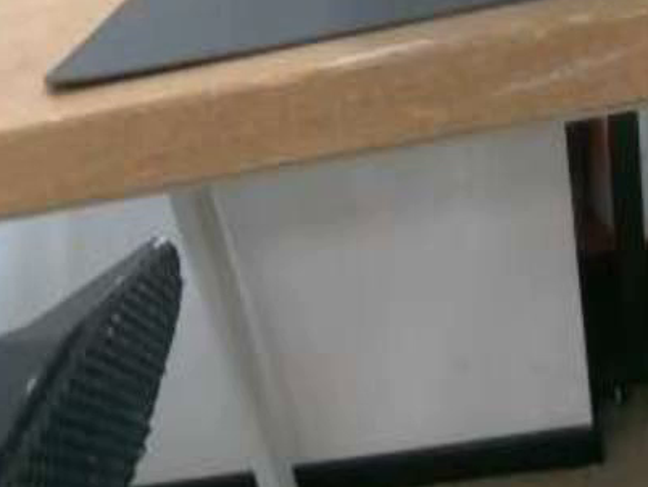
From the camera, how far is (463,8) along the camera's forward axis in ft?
0.755

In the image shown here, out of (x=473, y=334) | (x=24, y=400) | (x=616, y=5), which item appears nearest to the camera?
(x=24, y=400)

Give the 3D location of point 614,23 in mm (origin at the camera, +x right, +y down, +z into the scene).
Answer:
(79, -45, 202)

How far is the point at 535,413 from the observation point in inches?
42.52

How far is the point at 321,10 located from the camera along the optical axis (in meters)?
0.261

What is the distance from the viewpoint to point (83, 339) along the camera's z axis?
10.1 centimetres

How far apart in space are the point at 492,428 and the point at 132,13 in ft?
2.895

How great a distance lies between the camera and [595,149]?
44.05 inches

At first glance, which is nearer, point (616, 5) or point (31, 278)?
point (616, 5)

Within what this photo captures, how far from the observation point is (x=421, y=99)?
0.223 m

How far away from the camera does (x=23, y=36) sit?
34.6 cm

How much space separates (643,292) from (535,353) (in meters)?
0.250

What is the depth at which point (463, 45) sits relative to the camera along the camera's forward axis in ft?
0.707

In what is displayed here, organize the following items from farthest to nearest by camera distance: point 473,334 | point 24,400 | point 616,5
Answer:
point 473,334
point 616,5
point 24,400

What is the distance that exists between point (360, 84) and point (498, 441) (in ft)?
3.085

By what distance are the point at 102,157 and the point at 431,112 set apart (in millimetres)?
104

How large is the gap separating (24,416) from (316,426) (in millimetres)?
1078

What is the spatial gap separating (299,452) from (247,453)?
77 millimetres

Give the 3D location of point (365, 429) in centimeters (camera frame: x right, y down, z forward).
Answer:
(6.3, 19.9, 114.1)

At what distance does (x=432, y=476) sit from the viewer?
3.718ft

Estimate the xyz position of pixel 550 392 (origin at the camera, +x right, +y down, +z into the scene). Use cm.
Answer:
(31.5, 15.5, 106.3)
